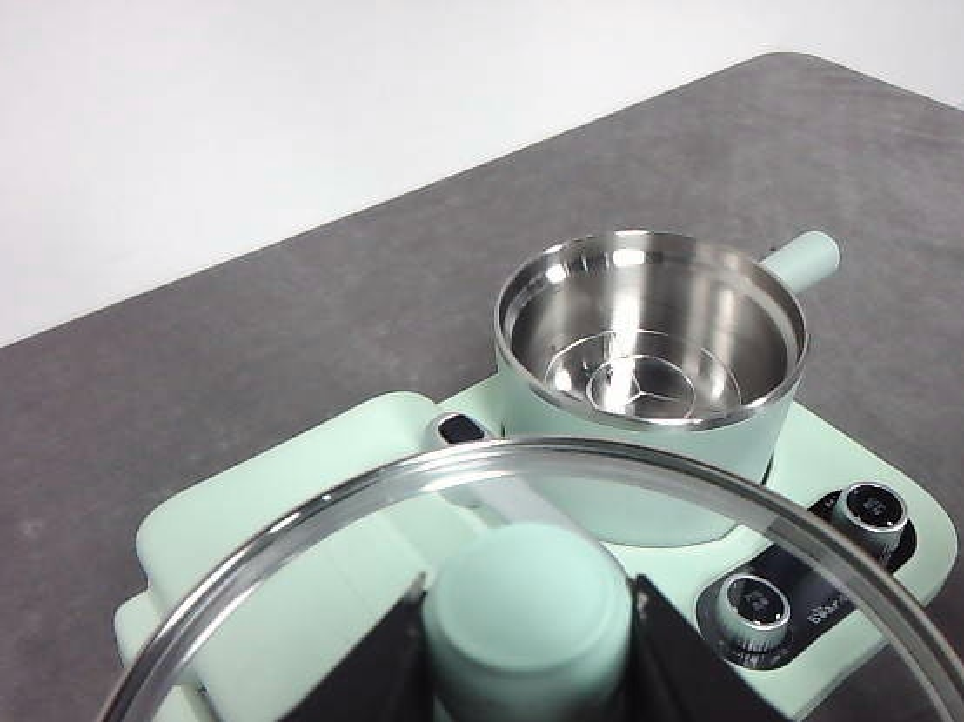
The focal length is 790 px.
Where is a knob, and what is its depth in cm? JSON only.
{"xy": [752, 608], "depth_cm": 35.4}
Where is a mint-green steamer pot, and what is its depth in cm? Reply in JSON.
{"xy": [660, 340], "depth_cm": 46.2}
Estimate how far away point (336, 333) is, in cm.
61.9
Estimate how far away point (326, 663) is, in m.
0.33
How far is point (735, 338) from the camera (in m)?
0.44
